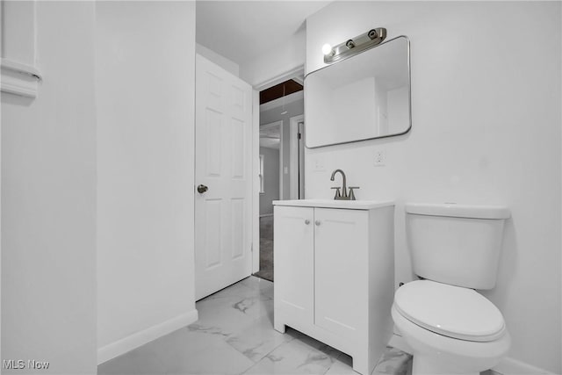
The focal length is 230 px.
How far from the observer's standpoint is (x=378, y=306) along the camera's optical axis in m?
1.19

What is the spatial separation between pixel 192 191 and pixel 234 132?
83 cm

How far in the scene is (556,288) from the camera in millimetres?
1029

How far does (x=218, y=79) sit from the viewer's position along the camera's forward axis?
2.02 meters

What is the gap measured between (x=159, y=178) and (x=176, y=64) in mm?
742

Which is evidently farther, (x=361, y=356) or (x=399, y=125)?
(x=399, y=125)

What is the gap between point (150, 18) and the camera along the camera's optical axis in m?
1.35

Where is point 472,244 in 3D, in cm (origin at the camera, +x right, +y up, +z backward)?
(90, -27, -109)

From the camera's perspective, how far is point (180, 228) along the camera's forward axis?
4.97 feet

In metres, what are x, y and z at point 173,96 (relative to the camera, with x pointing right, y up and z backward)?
(-0.68, 0.58, -1.47)

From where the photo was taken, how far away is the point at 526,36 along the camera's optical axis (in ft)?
3.58

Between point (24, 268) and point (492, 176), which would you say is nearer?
point (24, 268)

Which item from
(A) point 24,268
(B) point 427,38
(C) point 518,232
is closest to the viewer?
(A) point 24,268

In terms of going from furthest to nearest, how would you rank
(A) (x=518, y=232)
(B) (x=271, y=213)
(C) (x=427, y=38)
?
1. (B) (x=271, y=213)
2. (C) (x=427, y=38)
3. (A) (x=518, y=232)

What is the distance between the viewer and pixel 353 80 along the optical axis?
1.65 metres

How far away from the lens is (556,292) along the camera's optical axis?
1030 mm

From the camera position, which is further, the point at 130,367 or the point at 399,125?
the point at 399,125

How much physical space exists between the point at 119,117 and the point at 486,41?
6.32ft

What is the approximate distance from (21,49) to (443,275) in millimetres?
1653

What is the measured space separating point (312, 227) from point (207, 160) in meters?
1.11

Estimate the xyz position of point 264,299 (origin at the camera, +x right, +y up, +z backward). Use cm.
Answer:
(-13, -91, -188)

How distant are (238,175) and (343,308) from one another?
1.46 m

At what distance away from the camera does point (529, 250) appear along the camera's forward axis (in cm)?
108
